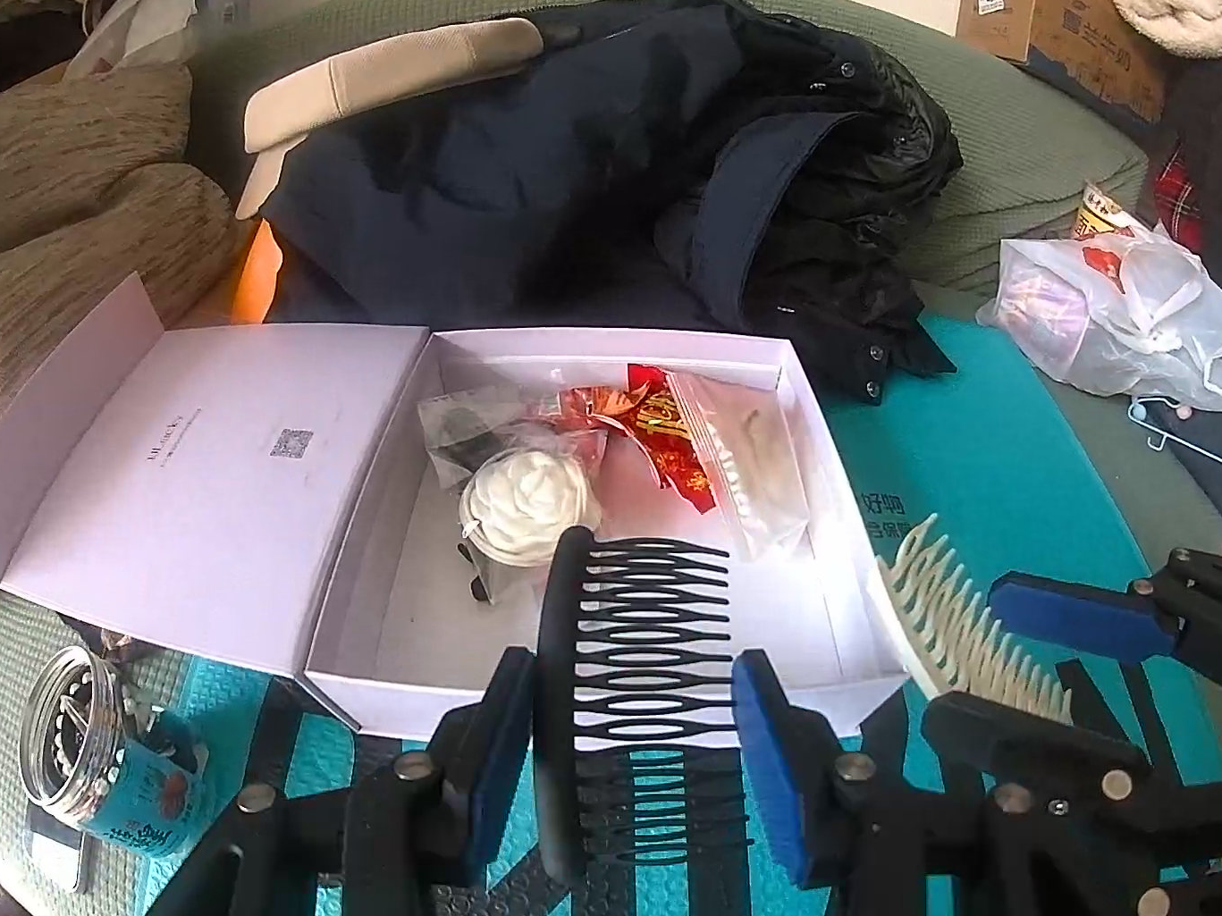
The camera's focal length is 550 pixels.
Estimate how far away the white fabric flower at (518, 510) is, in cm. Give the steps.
Actual size ≈ 6.4 cm
Endpoints: (464, 536), (586, 480)
Size in the image = √((586 − 464)² + (536 − 480)²) = 134 px
Distance from the camera = focal length × actual size ÷ size in the image = 550 × 6.4 ÷ 134 = 26.3 cm
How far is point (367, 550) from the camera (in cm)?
22.9
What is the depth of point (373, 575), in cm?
23.2
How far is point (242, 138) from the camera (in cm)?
37.0
